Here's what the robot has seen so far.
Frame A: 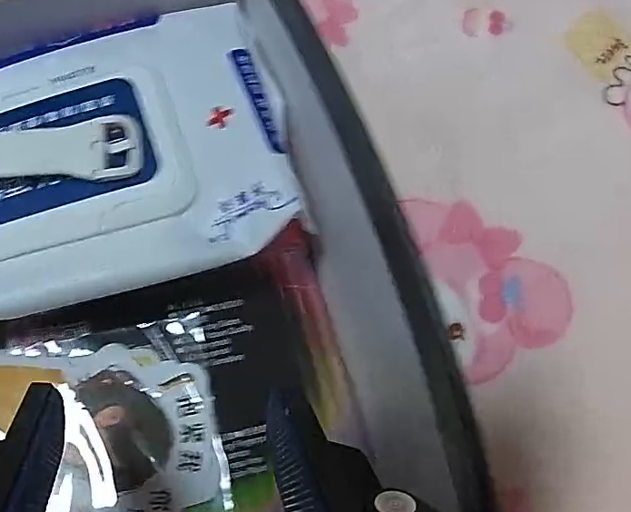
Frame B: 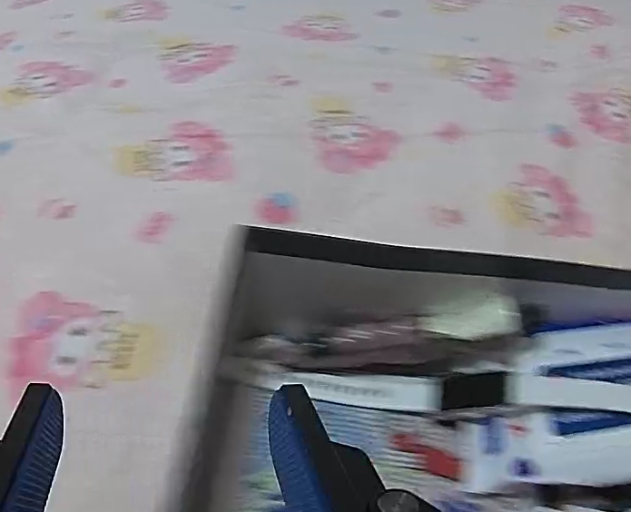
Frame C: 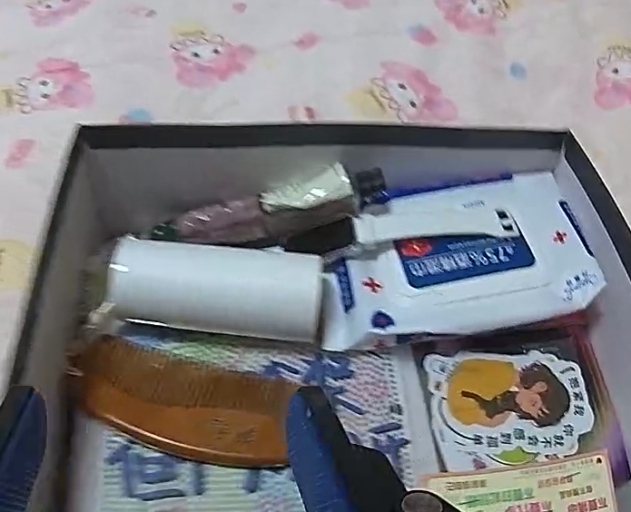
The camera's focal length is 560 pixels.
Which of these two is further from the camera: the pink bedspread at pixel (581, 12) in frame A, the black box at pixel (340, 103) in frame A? That would be the pink bedspread.
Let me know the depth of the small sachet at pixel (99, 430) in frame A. The camera is 5.7 inches from the small sachet at pixel (99, 430) in frame A.
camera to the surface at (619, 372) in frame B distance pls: 10.7 inches from the camera.
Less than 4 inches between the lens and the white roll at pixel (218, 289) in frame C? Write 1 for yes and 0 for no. 0
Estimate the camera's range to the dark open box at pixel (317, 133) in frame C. Close to 11.4 inches.
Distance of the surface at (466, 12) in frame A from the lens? It's 9.8 inches away.
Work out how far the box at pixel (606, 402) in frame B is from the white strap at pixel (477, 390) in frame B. Approximately 2.9 inches.
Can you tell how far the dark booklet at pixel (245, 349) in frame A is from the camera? It's 6.5 inches away.
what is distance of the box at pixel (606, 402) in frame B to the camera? Estimated at 10.0 inches.
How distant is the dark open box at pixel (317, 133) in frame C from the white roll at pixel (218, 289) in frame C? Close to 3.9 inches.
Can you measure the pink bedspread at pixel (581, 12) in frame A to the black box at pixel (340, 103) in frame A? roughly 7.3 inches
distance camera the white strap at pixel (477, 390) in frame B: It's 10.6 inches away.
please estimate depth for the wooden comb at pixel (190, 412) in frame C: Approximately 9.4 inches.
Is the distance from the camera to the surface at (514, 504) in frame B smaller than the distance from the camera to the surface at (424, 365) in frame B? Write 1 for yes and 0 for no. 1
